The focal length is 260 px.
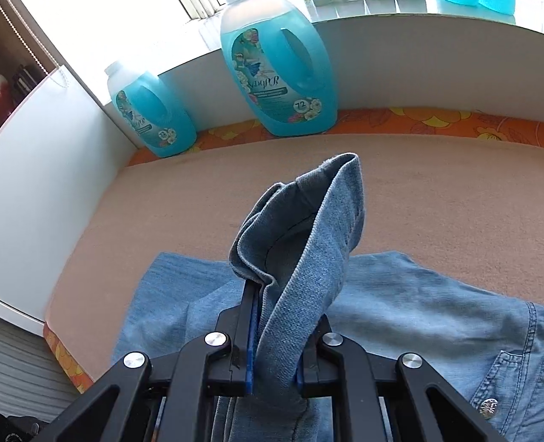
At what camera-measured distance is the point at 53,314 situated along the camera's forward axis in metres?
0.446

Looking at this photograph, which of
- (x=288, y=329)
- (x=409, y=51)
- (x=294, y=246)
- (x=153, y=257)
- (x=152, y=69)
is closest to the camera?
(x=288, y=329)

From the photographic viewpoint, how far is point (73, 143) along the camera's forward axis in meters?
0.548

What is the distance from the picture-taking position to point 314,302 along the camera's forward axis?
0.084m

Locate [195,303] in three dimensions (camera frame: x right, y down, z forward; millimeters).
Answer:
(-93, 101, 301)

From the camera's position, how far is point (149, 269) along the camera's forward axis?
379mm

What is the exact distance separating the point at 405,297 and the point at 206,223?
30.1 centimetres

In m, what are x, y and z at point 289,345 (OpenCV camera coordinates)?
(0.006, 0.039, 0.076)

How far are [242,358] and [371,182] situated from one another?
313mm

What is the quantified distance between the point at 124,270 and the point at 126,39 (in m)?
0.754

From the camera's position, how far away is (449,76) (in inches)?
12.03

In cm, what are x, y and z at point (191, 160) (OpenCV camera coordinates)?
(-17.2, -13.1, 53.7)

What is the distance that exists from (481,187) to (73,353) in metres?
0.732

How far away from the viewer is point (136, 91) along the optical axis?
45.4 centimetres

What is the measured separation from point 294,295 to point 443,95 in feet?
1.482

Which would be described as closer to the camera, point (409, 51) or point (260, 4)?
point (260, 4)

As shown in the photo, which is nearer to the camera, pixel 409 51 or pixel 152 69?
pixel 409 51

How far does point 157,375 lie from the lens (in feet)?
0.208

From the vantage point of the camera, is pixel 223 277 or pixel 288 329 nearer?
pixel 288 329

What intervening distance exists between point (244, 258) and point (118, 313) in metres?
0.378

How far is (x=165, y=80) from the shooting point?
1.593 ft

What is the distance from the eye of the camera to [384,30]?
0.291 m

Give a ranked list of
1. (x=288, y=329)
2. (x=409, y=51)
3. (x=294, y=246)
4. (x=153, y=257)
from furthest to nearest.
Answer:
(x=153, y=257), (x=409, y=51), (x=294, y=246), (x=288, y=329)
